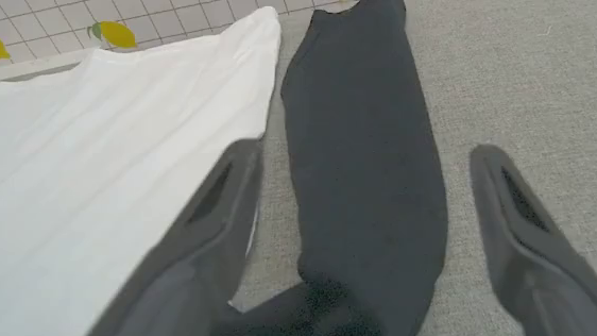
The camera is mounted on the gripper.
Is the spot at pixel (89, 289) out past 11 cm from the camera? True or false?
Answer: True.
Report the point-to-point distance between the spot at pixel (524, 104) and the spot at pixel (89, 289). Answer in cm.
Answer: 23.8
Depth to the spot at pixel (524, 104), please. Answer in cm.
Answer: 27.8
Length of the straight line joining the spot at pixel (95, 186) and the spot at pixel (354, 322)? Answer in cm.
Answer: 18.1
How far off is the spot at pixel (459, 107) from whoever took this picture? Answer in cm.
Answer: 28.6
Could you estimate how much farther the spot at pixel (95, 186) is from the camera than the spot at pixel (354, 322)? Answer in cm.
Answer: 11.7
